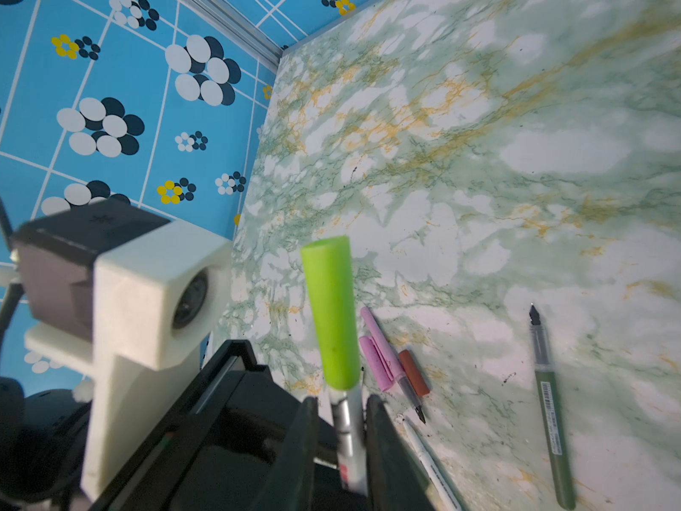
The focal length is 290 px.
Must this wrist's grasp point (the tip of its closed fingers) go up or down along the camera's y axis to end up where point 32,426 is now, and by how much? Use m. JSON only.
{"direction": "down", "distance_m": 0.021}

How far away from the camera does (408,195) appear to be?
0.326 metres

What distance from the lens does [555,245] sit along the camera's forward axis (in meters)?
0.224

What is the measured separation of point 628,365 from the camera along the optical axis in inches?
7.34

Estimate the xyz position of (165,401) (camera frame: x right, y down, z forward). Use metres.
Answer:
(-0.069, 0.054, 0.113)

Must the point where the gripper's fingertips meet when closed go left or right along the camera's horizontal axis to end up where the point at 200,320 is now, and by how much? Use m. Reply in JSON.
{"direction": "left", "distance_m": 0.042}

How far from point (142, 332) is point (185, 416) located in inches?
2.51

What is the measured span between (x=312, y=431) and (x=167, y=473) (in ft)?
0.209

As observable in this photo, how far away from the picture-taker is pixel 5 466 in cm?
11.3

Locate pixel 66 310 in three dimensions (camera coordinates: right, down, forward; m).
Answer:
(-0.072, 0.013, 0.075)

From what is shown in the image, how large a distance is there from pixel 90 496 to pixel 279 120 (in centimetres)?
58.7

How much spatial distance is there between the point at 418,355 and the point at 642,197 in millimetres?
204

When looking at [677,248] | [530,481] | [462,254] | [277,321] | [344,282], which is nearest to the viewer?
[344,282]

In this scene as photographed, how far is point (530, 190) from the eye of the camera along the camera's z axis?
9.52 inches

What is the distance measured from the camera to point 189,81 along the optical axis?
583mm

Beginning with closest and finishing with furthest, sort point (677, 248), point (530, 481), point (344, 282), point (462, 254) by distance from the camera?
point (344, 282) → point (677, 248) → point (530, 481) → point (462, 254)

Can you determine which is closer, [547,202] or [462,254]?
[547,202]

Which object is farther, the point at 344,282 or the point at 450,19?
the point at 450,19

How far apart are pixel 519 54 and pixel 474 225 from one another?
0.159 meters

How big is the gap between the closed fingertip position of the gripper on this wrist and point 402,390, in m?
0.222

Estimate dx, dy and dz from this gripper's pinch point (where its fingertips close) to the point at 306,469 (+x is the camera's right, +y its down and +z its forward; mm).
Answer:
(-6, -4, -32)

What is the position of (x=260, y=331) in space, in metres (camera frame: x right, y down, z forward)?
(-0.134, 0.120, 0.487)

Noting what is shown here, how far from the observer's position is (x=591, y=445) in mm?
192

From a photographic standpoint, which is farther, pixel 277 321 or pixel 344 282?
pixel 277 321

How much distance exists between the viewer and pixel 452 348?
0.869ft

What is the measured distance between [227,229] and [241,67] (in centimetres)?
35.3

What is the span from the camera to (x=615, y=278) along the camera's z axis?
0.197 meters
